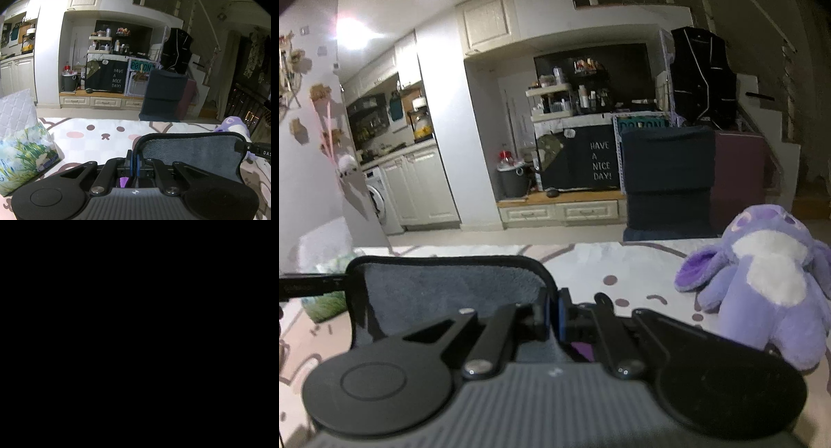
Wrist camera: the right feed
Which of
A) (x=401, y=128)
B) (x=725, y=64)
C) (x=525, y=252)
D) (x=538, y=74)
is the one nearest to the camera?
(x=525, y=252)

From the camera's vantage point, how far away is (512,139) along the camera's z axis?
7.495ft

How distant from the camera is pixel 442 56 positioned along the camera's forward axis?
5.045 ft

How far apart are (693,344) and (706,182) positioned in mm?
1044

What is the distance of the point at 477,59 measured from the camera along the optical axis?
1608mm

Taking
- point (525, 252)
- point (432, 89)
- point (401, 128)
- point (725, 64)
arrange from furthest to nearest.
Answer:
point (401, 128), point (432, 89), point (725, 64), point (525, 252)

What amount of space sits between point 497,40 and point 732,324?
2000 millimetres

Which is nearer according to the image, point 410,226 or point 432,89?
point 432,89

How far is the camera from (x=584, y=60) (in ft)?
5.137

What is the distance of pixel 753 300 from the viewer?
181 millimetres

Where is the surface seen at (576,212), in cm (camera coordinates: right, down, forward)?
(16.5, -16.9, 203.3)

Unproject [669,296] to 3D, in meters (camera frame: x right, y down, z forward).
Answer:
(0.144, 0.078, 0.294)

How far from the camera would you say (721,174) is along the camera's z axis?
4.418 feet

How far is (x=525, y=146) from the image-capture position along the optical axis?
2.311m

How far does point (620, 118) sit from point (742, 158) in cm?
88.6

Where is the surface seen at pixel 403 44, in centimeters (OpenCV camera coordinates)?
(-136.9, -171.5, 151.6)

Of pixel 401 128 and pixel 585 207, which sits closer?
pixel 585 207

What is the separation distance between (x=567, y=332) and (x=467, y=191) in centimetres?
224.4

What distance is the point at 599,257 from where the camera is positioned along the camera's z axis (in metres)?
0.394

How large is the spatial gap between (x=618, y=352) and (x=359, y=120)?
376.5cm

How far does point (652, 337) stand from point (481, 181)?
216.4 cm

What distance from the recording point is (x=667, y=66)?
130.0cm
